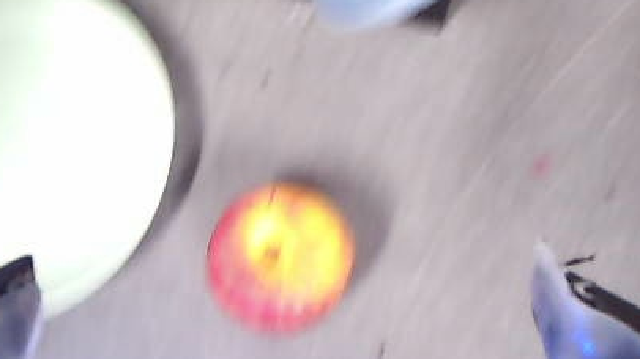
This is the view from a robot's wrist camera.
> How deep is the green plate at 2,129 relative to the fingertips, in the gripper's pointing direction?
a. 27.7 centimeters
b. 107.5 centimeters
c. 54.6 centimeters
a
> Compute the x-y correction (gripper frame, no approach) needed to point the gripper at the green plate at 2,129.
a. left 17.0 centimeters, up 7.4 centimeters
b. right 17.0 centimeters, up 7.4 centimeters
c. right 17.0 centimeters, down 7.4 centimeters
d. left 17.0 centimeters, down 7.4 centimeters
d
